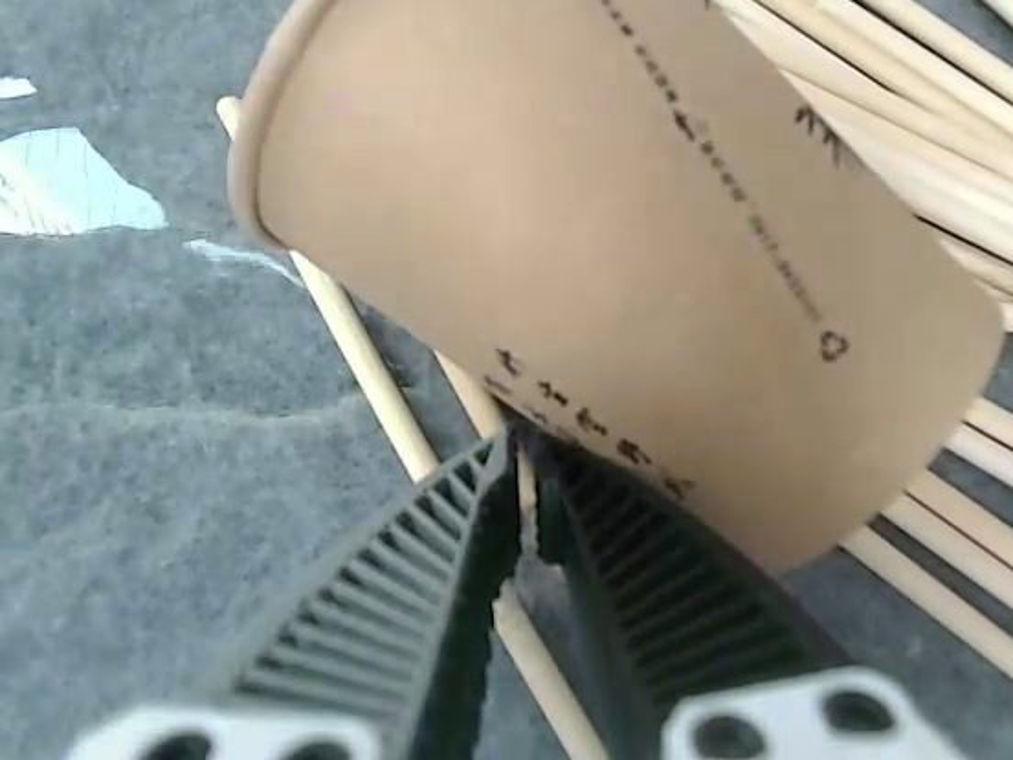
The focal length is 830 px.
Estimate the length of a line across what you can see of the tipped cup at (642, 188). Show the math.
True size ≈ 5.8 cm
Endpoints: (501, 398), (744, 37)
Size in the image = sqrt((744 - 501)^2 + (398 - 37)^2) = 435 px
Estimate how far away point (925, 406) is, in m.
0.102
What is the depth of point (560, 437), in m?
0.117
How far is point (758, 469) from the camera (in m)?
0.105
